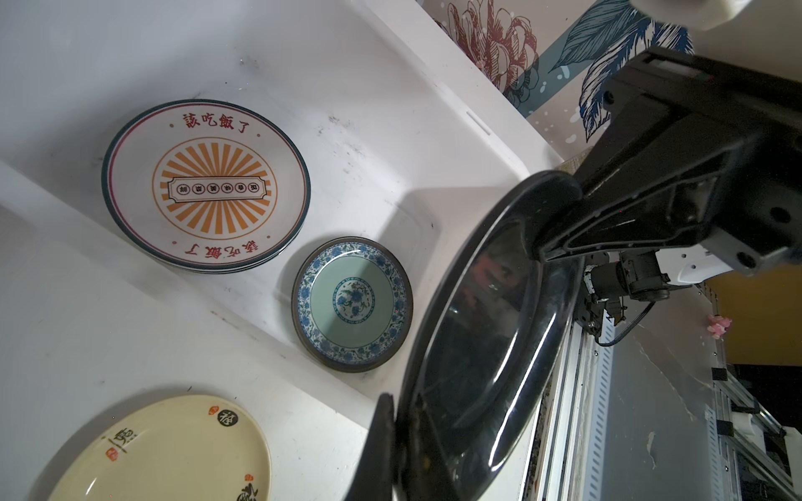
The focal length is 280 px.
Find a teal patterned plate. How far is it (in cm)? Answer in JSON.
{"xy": [352, 291], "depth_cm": 35.8}
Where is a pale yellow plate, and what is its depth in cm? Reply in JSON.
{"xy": [188, 449], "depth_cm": 25.2}
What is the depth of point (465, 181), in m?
0.388
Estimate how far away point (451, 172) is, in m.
0.387
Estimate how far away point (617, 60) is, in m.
0.555
